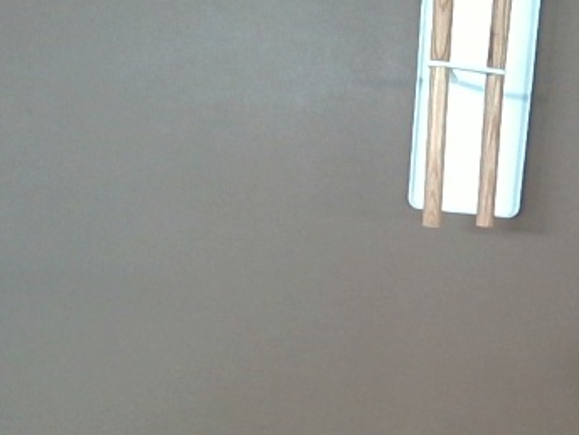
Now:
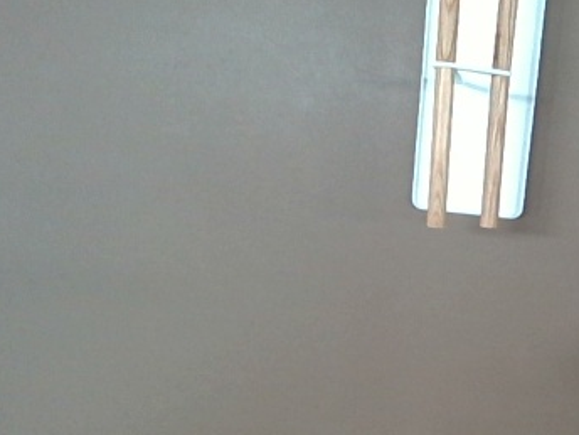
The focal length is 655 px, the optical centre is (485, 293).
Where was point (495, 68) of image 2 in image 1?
[490, 66]
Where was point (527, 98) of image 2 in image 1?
[522, 97]
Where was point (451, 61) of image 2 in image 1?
[446, 60]
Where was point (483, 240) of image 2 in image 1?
[479, 239]
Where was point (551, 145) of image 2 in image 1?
[547, 144]
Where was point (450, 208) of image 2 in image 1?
[445, 207]
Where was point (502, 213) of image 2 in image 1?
[498, 212]
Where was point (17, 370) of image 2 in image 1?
[15, 372]
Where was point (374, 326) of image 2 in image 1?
[371, 326]
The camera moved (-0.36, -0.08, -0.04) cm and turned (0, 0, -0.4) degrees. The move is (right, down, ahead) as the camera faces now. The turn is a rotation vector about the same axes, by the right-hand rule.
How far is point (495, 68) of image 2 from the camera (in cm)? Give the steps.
Same point in image 1: (490, 66)
Lens distortion: small
Without the rotation = (490, 66) rotated by (0, 0, 0.4) degrees = (492, 66)
Disparity in x = 492 - 495 = -3 px, too small to triangulate
Estimated depth ≈ 52.1 cm
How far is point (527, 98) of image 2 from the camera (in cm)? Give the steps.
Same point in image 1: (522, 97)
Lens distortion: small
Without the rotation = (522, 97) rotated by (0, 0, 0.4) degrees = (523, 97)
Disparity in x = 523 - 527 = -4 px, too small to triangulate
Estimated depth ≈ 59.0 cm
